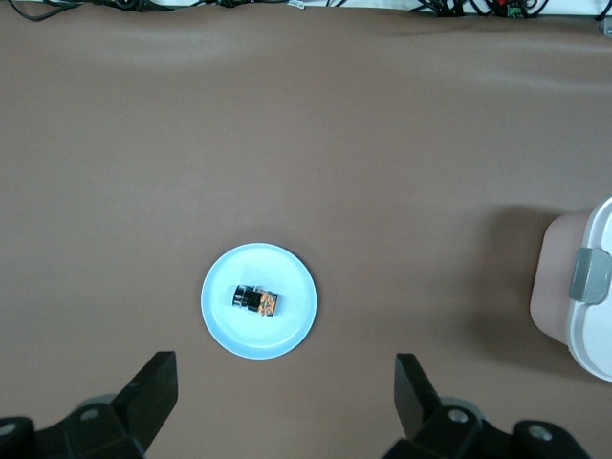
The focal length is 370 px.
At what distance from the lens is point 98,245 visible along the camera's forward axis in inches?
24.49

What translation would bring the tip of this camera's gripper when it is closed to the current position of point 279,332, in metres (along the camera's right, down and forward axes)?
(-0.037, 0.098, 0.440)

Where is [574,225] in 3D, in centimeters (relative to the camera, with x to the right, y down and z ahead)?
(36.2, -1.2, 50.2)

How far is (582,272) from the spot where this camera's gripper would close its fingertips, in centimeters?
43.7

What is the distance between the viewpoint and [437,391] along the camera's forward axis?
0.60 metres

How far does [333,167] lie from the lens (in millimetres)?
605

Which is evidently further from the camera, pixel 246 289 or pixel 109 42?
pixel 109 42

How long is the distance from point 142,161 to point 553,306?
0.67m

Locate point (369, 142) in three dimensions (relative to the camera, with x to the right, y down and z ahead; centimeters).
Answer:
(9.8, -14.8, 60.2)

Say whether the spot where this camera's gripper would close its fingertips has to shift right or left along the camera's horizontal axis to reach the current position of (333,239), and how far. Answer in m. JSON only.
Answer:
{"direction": "right", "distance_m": 0.050}

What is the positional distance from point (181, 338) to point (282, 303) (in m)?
0.18

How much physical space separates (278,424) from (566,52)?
762mm

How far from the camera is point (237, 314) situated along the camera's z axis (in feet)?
2.00

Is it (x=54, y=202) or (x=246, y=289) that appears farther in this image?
(x=54, y=202)

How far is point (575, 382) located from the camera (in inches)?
23.12

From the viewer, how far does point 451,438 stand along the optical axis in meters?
0.09

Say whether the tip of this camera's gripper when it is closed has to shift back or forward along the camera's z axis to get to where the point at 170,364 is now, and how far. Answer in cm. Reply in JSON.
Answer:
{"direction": "back", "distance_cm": 2.0}

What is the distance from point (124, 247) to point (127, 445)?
0.60m

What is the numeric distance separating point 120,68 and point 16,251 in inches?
14.10

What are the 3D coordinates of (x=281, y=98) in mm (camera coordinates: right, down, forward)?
(-45, -222, 609)

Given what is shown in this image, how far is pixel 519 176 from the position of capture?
59.2 centimetres

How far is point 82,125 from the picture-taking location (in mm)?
624

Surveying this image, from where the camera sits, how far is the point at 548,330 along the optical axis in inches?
21.14

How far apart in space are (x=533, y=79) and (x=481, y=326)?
0.41 m
